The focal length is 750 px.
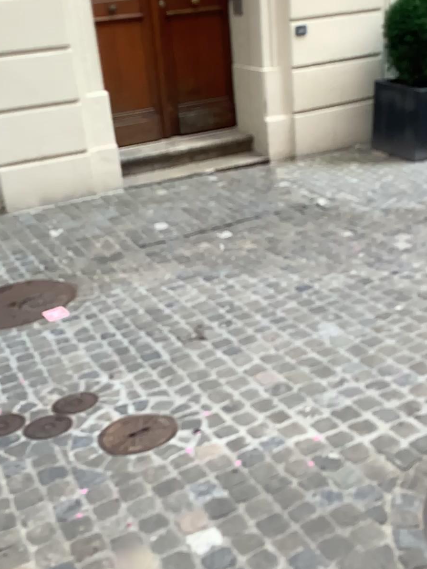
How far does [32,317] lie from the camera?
13.2 ft

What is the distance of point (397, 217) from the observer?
4835 millimetres

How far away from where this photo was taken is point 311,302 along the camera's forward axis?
3681 millimetres

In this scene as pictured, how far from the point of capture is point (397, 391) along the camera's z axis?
277 cm

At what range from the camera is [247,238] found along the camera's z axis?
4.75 m

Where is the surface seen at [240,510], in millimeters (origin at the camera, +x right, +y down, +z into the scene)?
(81, 691, 2261)

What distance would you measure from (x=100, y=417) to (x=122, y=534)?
75cm

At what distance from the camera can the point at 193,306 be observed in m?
3.85

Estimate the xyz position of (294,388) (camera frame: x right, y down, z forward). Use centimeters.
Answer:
(32, 41, 291)

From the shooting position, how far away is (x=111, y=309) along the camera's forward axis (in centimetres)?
396

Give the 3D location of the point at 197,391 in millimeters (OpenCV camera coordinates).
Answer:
(-65, 434, 2997)

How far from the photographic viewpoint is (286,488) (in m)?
2.32

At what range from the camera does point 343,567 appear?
1.96m
